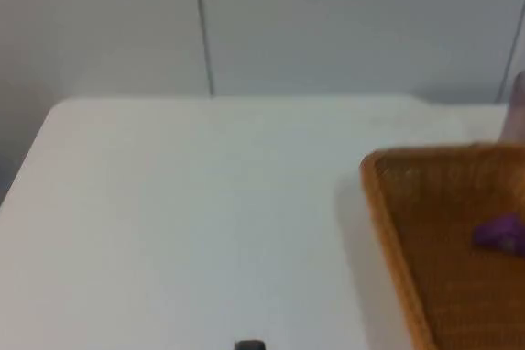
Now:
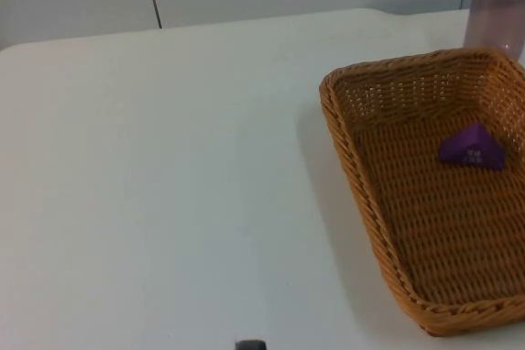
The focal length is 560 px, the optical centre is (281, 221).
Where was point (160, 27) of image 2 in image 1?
[212, 95]
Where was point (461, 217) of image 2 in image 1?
[493, 301]
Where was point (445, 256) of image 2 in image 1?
[476, 337]
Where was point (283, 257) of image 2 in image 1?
[315, 322]
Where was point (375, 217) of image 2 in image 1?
[409, 291]
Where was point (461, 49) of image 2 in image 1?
[498, 144]
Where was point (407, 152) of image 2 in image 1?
[441, 233]
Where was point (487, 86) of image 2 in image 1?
[523, 179]
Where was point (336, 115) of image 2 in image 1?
[375, 192]
